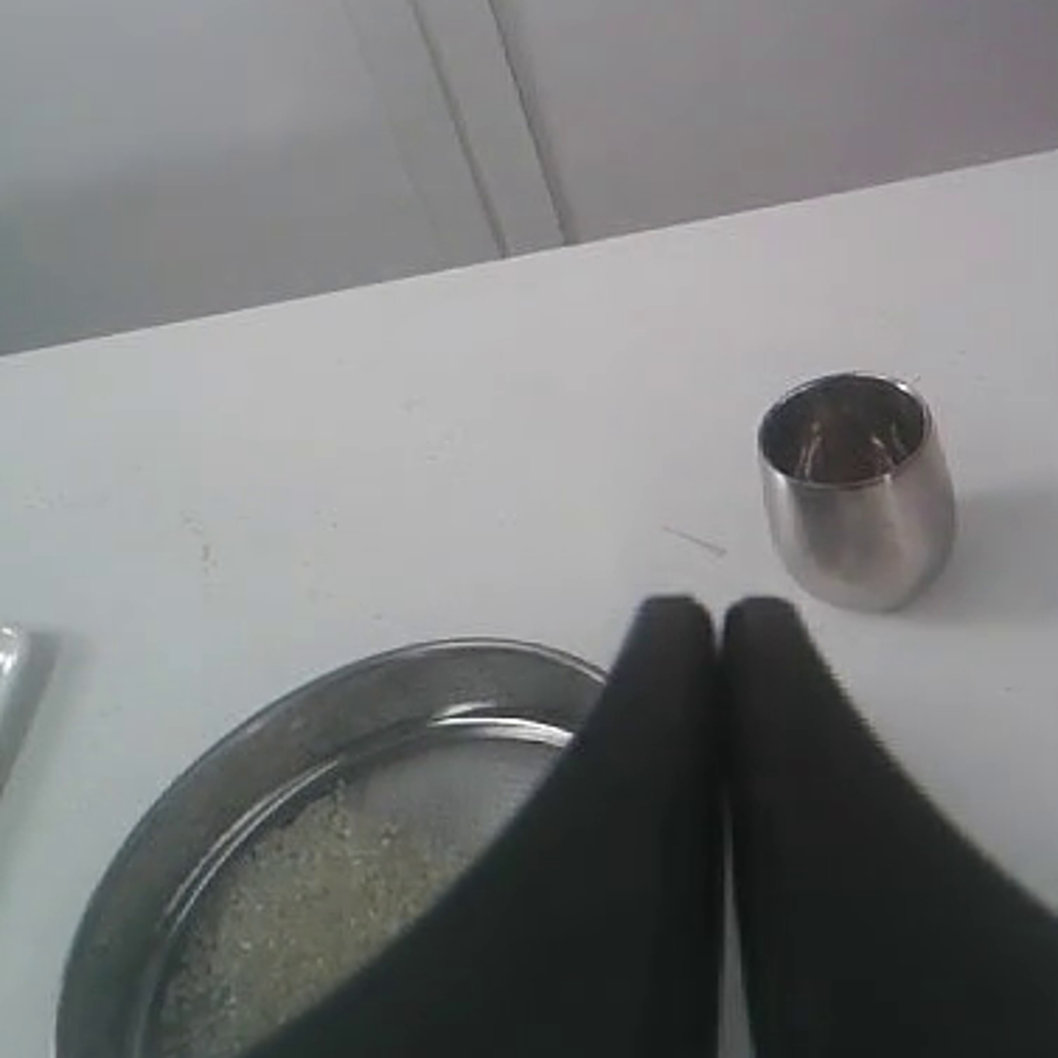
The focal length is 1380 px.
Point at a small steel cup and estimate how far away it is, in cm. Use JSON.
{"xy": [860, 506], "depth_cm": 50.9}
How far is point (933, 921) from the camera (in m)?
0.071
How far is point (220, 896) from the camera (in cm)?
50.3
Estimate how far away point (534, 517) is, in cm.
64.7
